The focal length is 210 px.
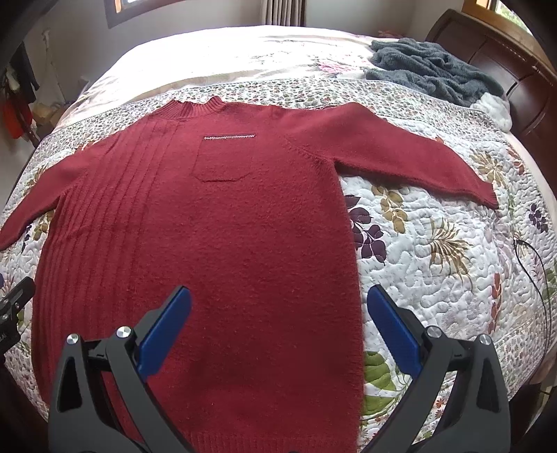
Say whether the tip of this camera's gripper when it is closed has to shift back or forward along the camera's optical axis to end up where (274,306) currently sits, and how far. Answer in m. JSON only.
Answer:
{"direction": "forward", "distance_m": 0.067}

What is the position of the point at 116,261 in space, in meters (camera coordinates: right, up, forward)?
(-0.195, -0.039, 0.200)

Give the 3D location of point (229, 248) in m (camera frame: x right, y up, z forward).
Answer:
(-0.053, -0.021, 0.222)

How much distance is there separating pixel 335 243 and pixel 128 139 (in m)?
0.413

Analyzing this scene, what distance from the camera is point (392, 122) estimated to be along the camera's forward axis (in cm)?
34.6

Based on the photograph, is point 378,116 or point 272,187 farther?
point 378,116

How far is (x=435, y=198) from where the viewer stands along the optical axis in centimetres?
26.1

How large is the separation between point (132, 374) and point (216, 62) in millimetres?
793

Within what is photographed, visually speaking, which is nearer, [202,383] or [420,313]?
[202,383]

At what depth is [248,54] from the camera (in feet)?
1.856

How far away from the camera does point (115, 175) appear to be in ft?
0.873

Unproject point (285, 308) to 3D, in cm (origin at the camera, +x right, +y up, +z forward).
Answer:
(0.6, -7.6, 19.5)

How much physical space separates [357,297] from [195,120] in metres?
0.387

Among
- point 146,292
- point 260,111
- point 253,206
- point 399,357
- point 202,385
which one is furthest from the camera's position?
point 260,111

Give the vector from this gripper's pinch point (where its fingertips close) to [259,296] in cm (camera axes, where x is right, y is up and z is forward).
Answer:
(-2.0, -2.9, 7.1)

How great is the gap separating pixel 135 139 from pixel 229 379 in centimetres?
41.2

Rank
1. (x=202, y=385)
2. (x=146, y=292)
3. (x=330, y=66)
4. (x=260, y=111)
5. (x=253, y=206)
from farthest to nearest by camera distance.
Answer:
(x=330, y=66), (x=260, y=111), (x=253, y=206), (x=146, y=292), (x=202, y=385)

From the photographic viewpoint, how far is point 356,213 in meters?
0.233

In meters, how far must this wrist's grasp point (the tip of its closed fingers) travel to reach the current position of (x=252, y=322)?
0.082

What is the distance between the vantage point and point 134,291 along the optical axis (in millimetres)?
188

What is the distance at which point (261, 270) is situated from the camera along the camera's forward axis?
0.698ft

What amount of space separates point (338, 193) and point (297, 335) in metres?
0.159

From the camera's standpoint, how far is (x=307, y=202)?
24.8 centimetres

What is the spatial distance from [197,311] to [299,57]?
747 millimetres

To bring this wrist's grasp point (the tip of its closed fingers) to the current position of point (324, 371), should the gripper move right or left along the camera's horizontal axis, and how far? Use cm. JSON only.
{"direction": "right", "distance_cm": 4.0}

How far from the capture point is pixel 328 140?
291 mm

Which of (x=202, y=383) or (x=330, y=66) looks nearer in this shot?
(x=202, y=383)
